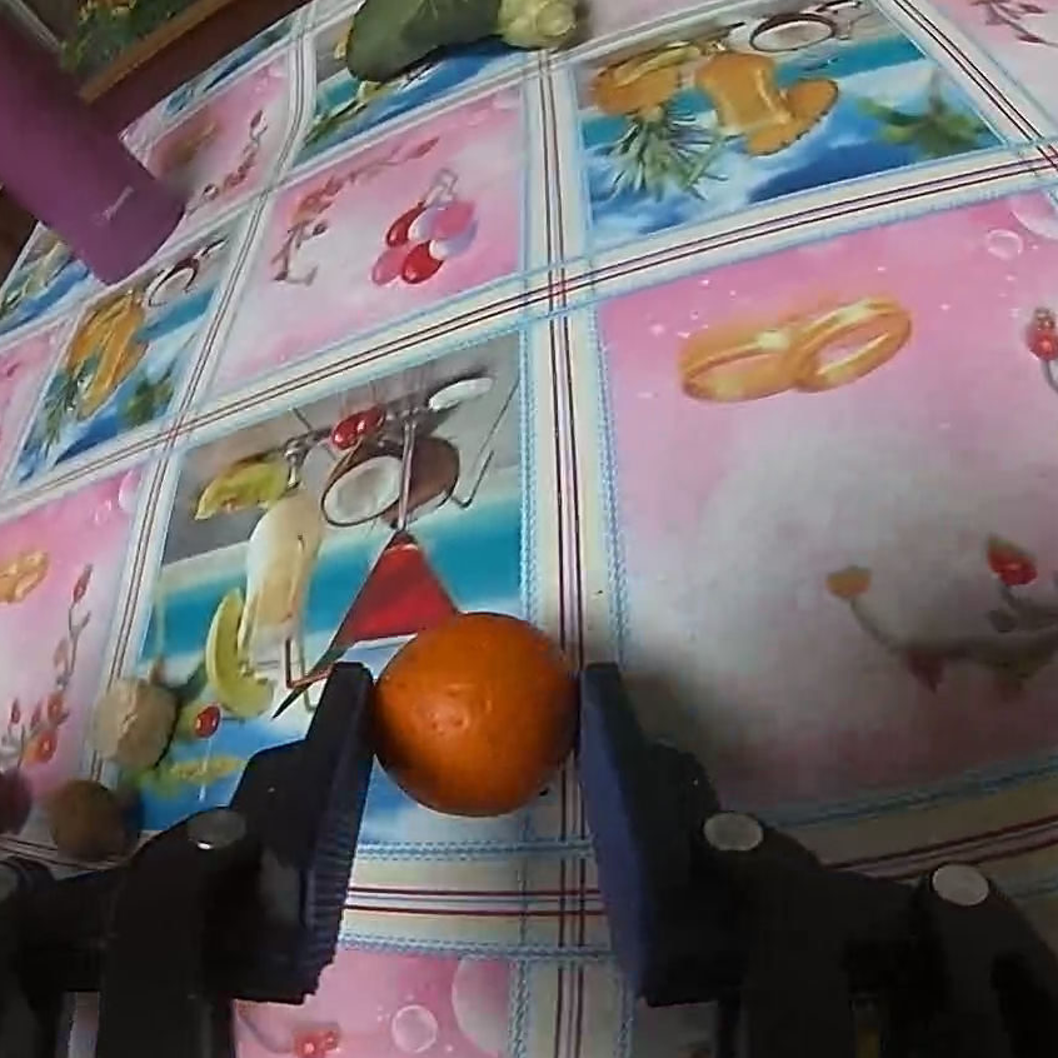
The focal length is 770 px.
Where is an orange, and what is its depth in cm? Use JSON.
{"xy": [475, 728], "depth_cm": 10.6}
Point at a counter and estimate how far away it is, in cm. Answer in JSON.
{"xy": [854, 472], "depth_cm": 13.8}
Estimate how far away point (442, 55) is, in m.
0.344
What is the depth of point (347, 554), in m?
0.192
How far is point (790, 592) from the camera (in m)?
0.133
